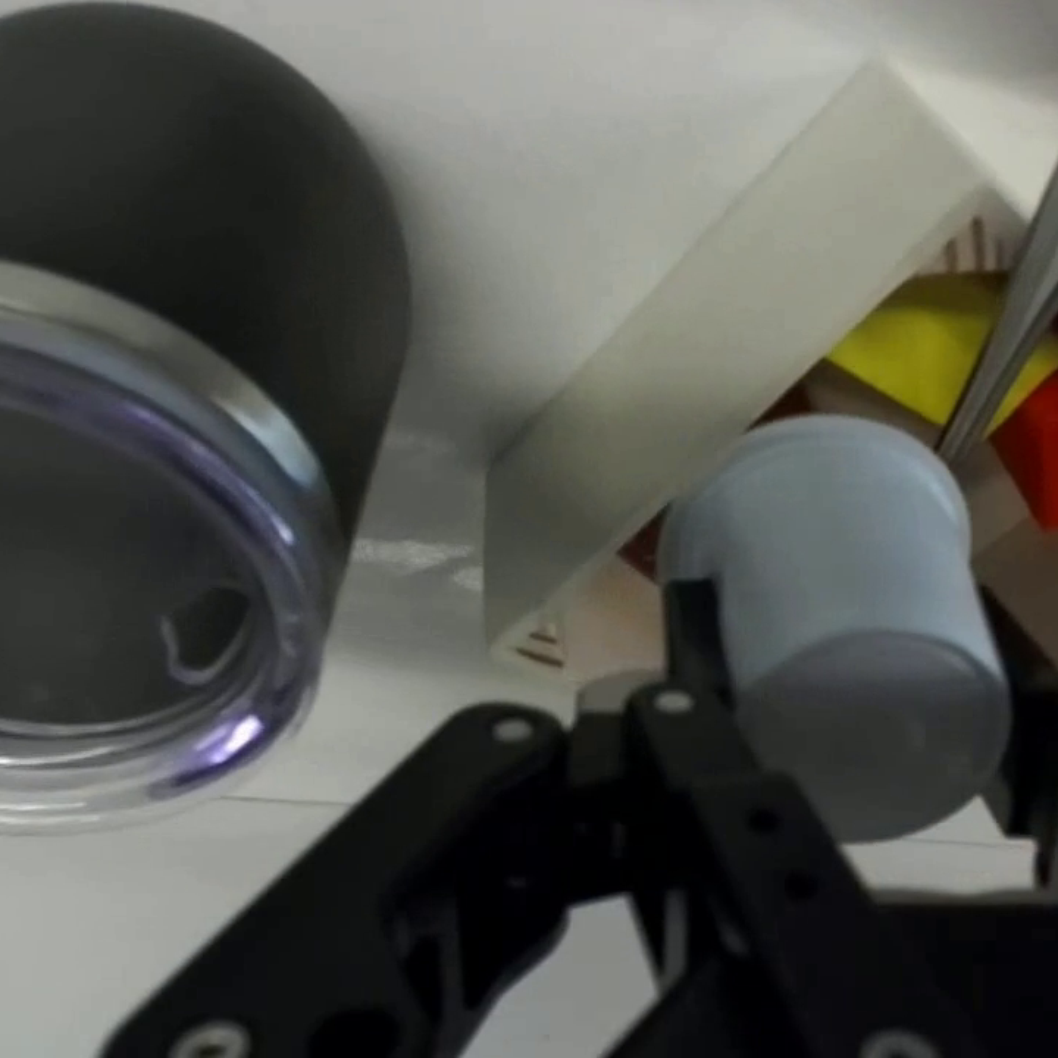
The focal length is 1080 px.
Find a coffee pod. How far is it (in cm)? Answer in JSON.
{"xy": [841, 575], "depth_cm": 14.6}
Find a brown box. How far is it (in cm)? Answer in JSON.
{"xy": [707, 353], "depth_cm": 21.4}
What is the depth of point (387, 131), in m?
0.213
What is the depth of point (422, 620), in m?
0.301
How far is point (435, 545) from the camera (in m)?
0.284
